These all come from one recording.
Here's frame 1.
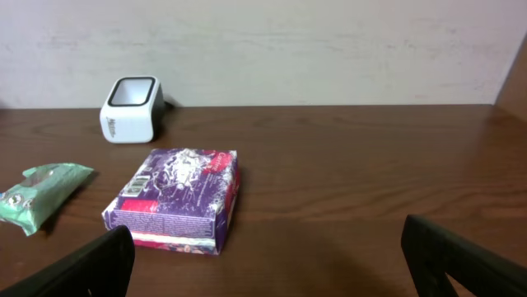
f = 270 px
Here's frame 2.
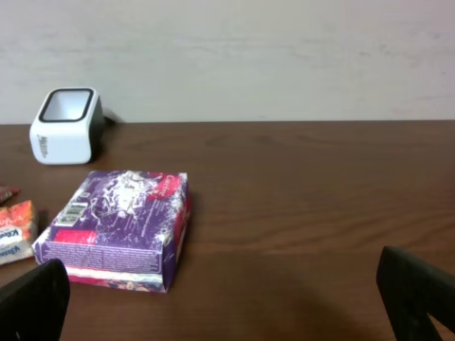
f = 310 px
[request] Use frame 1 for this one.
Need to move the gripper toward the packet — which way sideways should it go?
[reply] left
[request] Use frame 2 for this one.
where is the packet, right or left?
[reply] left
